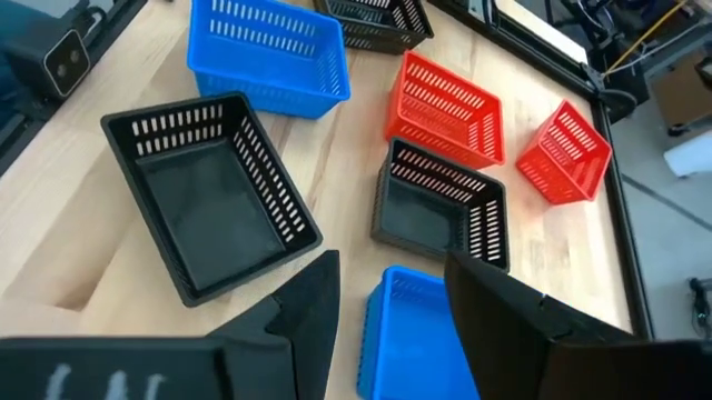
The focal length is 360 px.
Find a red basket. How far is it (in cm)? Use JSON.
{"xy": [570, 137], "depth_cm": 58.4}
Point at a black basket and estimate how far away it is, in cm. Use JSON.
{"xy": [438, 207], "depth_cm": 43.5}
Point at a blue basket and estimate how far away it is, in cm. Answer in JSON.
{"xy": [265, 45], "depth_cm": 40.9}
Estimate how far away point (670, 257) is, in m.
2.290
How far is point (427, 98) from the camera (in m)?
0.486
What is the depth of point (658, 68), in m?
2.749
